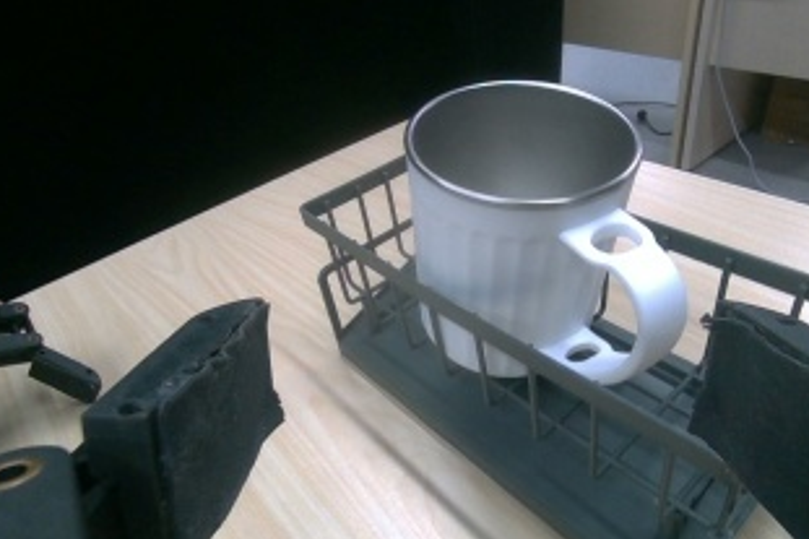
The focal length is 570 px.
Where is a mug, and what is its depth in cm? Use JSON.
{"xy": [521, 238], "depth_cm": 18.8}
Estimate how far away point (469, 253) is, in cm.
20.0
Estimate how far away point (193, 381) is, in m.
0.07
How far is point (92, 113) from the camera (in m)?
0.86
